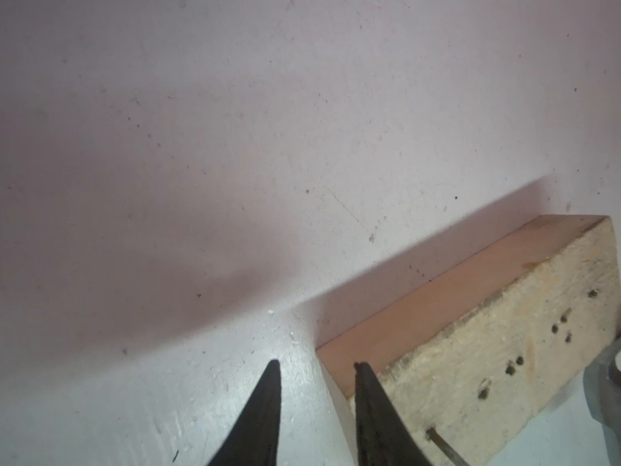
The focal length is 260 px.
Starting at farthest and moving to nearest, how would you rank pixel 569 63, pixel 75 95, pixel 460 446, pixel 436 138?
pixel 569 63, pixel 436 138, pixel 460 446, pixel 75 95

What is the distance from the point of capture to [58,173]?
10.3 cm

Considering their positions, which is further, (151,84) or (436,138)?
(436,138)

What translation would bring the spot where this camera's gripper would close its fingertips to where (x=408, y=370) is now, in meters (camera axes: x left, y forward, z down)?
(-0.042, 0.021, 0.009)

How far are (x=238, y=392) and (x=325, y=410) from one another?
5.1 cm

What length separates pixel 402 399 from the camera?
117 mm

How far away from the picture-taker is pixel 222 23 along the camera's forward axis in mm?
118

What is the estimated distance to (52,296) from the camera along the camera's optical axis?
105mm

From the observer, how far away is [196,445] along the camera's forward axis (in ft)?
0.417

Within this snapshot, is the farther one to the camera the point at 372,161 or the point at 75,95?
the point at 372,161

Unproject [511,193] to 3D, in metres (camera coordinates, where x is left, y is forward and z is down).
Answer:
(-0.144, 0.183, -0.026)

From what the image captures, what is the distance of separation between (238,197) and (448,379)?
130 mm

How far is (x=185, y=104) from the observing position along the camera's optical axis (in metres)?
0.115

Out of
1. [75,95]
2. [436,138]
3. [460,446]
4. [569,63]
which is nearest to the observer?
[75,95]

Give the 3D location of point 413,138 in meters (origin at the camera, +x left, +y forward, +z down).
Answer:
(-0.062, 0.153, -0.053)

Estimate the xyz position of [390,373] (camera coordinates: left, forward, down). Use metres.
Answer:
(-0.035, 0.115, 0.058)

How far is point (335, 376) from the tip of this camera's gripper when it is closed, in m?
0.030

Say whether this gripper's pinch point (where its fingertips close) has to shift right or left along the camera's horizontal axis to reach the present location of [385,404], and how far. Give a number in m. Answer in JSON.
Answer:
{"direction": "right", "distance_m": 0.019}

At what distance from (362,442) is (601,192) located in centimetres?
29.2

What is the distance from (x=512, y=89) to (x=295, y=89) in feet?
0.526

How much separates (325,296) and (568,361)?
0.510 feet

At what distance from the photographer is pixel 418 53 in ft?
0.497

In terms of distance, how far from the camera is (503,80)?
17.5 centimetres

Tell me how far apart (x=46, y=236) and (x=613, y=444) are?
35.7 centimetres

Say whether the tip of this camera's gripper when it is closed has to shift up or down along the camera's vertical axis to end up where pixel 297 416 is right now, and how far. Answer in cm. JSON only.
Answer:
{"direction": "down", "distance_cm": 4.4}

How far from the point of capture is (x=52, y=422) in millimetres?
108

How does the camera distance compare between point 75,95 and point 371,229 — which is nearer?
point 75,95
